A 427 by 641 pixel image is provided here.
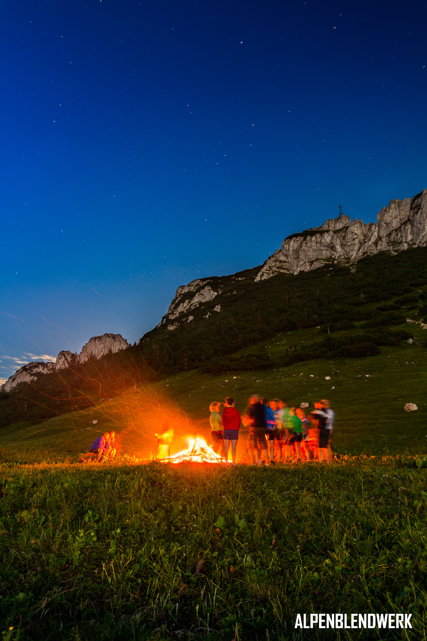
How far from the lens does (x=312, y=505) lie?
5.52m

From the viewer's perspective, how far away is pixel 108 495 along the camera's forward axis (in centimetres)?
599

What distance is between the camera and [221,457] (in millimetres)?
11266

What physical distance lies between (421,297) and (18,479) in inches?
2986

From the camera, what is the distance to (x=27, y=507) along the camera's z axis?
560cm

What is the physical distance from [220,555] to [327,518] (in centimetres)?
207

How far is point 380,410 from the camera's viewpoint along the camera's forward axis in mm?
23969

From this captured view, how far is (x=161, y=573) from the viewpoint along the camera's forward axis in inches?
145

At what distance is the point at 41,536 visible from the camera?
4.45 m

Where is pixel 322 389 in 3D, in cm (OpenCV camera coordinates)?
(1275, 811, 3375)

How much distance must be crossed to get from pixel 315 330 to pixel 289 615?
6316cm

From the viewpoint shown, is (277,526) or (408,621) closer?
(408,621)

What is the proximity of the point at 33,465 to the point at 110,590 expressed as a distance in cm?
825

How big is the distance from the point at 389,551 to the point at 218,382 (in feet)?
142

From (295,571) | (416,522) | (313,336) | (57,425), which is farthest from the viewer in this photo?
(313,336)

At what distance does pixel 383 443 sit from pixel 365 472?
1075 centimetres

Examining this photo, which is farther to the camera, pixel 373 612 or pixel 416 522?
pixel 416 522

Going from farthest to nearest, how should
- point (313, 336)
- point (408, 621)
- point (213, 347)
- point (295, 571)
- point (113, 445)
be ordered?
point (213, 347), point (313, 336), point (113, 445), point (295, 571), point (408, 621)

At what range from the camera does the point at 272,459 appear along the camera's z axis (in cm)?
1175

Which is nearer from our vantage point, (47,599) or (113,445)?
(47,599)

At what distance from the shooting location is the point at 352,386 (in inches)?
1293

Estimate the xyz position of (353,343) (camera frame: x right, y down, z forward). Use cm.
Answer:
(2200, 366, 4525)

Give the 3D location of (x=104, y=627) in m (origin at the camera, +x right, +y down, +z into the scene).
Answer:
(-1.11, 3.14, 2.95)
